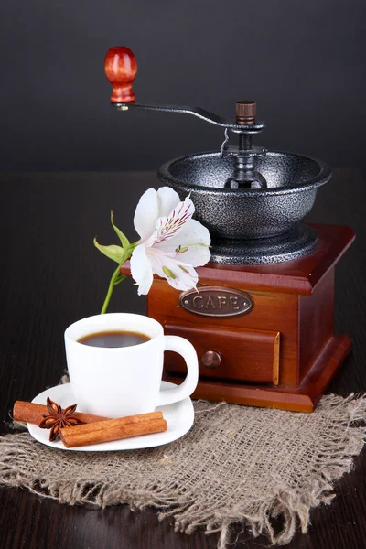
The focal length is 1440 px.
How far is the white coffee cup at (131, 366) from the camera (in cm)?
89.3
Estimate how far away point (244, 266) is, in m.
0.958
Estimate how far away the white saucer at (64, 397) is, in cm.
89.7
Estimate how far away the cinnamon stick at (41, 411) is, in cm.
90.1
